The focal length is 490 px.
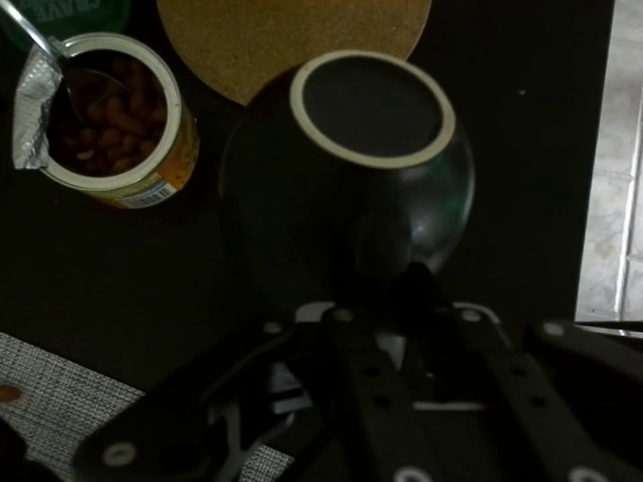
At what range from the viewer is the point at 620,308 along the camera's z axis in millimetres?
1241

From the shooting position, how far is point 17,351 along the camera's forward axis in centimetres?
29.4

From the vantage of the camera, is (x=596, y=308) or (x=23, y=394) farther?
(x=596, y=308)

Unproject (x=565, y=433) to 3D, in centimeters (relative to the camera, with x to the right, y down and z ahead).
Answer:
(3.9, 3.1, 8.1)

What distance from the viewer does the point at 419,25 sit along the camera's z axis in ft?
1.098

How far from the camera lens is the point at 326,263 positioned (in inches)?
5.65

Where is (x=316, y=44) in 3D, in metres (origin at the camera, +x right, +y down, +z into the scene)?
(-0.004, -0.128, 0.322)

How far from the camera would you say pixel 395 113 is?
0.463 ft

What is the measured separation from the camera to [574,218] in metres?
0.336

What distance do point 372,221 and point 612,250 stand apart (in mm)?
1323

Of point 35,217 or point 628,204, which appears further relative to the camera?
point 628,204

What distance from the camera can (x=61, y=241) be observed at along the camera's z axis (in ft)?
1.000

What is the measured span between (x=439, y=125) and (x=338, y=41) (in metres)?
0.208

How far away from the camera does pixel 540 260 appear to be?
0.329 metres

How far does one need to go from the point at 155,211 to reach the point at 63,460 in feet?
0.534

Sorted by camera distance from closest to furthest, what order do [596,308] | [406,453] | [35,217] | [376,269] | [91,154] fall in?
1. [406,453]
2. [376,269]
3. [91,154]
4. [35,217]
5. [596,308]

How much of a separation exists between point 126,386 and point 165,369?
0.026m

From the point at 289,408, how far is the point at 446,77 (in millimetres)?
282

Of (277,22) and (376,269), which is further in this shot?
(277,22)

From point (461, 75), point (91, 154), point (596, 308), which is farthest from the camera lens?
point (596, 308)

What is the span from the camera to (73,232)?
306mm

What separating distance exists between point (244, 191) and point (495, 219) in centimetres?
22.9

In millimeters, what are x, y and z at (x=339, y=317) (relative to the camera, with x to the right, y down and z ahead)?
(5, 19, 125)
